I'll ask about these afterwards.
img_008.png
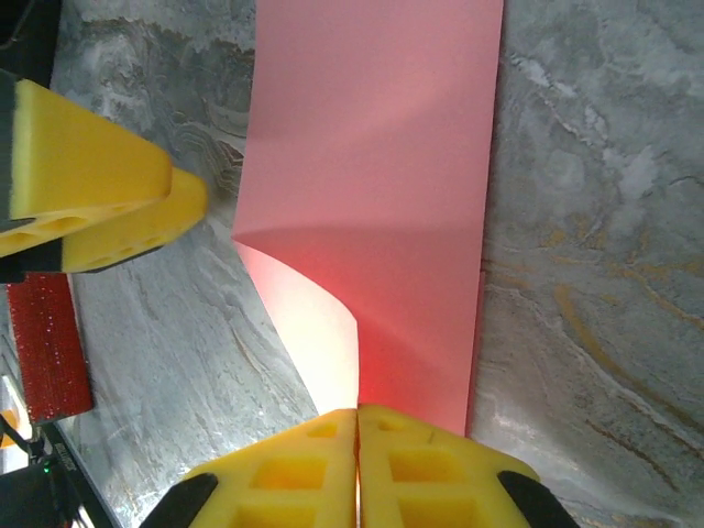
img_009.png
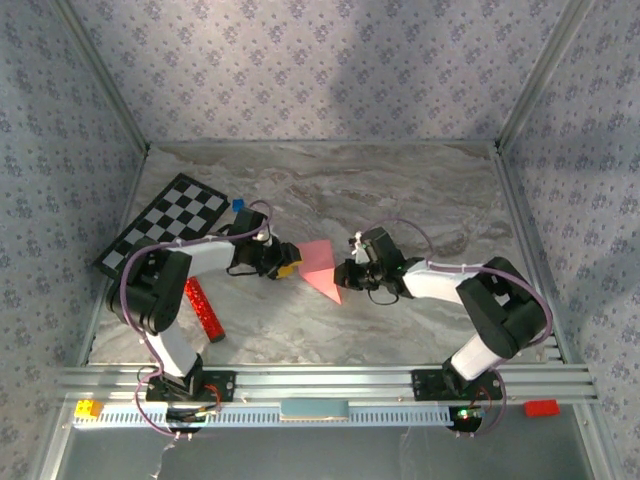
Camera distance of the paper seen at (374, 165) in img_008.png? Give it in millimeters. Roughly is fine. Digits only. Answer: 126
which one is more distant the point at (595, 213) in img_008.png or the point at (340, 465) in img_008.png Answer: point at (595, 213) in img_008.png
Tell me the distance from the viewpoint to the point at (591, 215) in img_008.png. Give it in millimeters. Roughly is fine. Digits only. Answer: 89
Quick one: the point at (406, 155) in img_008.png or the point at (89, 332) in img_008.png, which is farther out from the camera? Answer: point at (89, 332) in img_008.png
